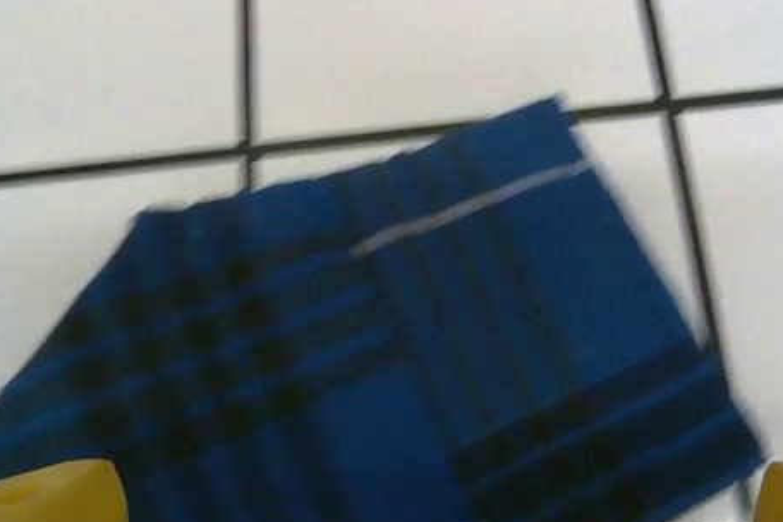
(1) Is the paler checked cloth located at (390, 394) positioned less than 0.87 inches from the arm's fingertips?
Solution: No.
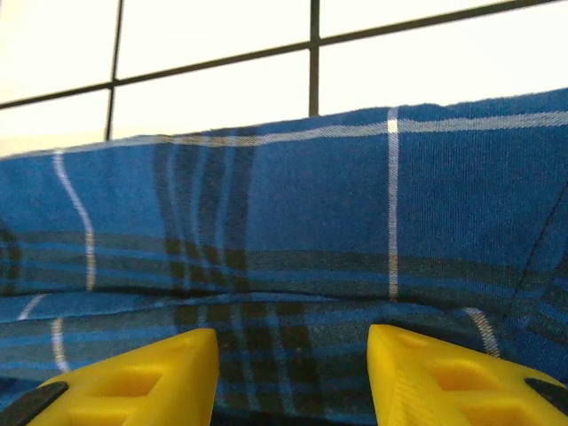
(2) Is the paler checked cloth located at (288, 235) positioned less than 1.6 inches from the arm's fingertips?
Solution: Yes.
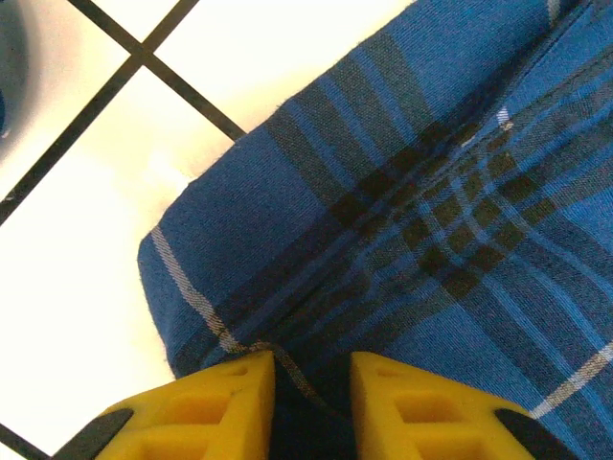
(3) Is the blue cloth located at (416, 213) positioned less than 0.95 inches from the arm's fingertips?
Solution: No.
